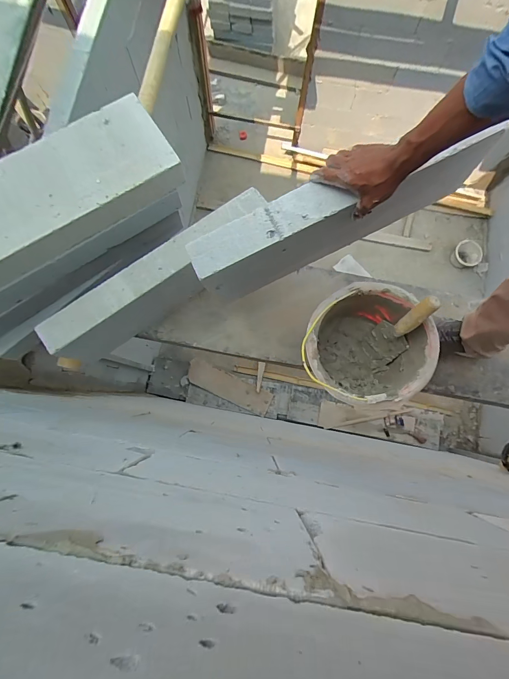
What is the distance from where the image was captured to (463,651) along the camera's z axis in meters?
0.20

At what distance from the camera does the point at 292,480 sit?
594 mm

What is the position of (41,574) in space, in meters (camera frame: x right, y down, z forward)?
(-0.131, 0.144, 0.197)

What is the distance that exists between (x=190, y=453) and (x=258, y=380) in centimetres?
185.8

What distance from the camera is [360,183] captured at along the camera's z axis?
1.703 feet

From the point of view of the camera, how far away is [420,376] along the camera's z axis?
723mm

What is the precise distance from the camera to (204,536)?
11.38 inches

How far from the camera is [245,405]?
2.47 meters

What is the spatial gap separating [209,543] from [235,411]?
2205mm

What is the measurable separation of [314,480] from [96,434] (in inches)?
17.55

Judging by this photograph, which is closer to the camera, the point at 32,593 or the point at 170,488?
the point at 32,593

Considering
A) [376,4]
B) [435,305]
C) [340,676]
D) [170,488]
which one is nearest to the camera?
[340,676]

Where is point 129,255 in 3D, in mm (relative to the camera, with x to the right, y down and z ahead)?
(-329, -221, 847)

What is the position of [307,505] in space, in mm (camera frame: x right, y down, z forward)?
(74, 230, 446)

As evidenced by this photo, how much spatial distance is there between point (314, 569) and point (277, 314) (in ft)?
2.39

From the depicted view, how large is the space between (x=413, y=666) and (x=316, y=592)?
70 mm

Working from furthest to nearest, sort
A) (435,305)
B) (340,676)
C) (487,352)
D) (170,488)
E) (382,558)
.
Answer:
(487,352), (435,305), (170,488), (382,558), (340,676)

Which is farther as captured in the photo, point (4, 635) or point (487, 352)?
point (487, 352)

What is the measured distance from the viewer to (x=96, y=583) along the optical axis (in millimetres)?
199

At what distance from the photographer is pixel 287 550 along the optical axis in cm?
29.4

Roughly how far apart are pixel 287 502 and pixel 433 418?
2.55m

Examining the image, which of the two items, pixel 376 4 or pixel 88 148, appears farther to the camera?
pixel 376 4

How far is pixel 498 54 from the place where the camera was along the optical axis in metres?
0.33
